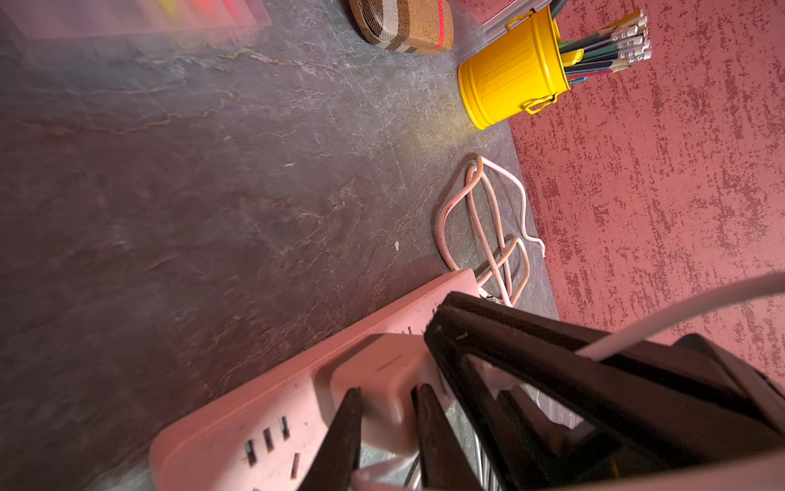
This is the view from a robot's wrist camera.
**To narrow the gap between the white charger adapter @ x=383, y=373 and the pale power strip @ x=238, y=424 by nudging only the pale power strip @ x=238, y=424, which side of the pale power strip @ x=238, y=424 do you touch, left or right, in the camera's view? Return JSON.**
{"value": "left"}

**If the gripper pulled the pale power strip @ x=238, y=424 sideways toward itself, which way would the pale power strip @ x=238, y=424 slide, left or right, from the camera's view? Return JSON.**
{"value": "right"}

